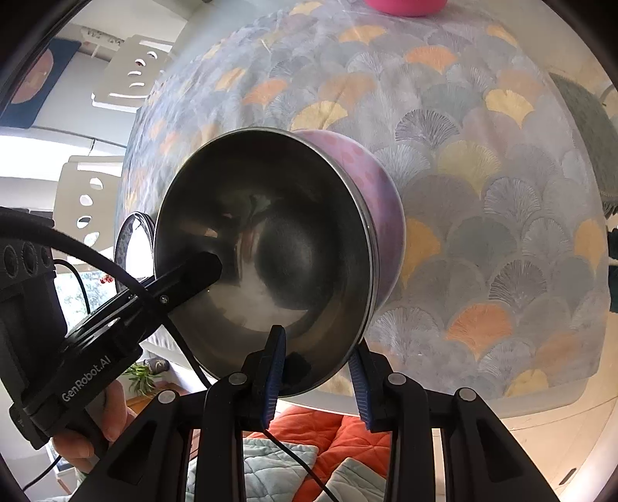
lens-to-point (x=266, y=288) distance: 14.9cm
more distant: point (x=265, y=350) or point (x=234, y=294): Point (x=234, y=294)
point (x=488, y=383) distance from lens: 14.4cm
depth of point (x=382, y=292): 11.7cm
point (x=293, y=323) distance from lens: 14.2cm
